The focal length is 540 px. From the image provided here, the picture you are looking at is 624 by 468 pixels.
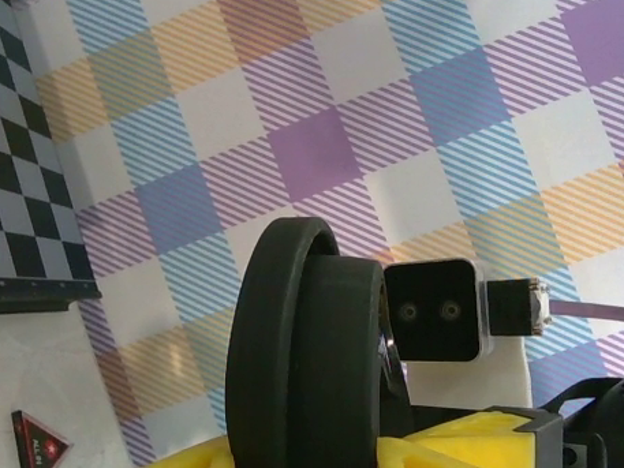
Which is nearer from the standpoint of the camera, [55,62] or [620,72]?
[620,72]

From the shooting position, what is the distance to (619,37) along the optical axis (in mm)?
598

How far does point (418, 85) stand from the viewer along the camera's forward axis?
0.623 meters

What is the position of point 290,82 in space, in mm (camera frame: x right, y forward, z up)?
(-26, 640, 177)

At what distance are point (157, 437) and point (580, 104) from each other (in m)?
0.623

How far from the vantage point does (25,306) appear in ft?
1.549

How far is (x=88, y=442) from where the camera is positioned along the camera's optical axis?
19.66 inches

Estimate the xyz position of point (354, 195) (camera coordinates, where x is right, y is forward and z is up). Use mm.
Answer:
(49, 626, 44)

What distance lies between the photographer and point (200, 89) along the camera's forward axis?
65.1cm

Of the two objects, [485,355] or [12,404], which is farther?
[12,404]

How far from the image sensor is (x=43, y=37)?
675 millimetres

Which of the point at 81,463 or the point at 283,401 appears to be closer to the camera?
the point at 283,401

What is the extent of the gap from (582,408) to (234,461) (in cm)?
23.5

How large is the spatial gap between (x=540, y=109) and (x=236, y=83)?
13.68 inches

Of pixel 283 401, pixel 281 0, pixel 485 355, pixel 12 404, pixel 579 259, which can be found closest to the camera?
pixel 283 401

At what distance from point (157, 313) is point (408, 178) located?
1.112ft

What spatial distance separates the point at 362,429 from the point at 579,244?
0.588 m

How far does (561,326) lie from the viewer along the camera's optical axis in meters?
0.597

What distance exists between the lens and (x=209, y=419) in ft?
2.069

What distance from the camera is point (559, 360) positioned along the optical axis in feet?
1.955

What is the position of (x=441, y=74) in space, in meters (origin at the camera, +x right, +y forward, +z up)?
(0.147, 0.620, 0.181)

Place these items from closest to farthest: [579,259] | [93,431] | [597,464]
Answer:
[597,464]
[93,431]
[579,259]

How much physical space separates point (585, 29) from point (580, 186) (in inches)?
6.80
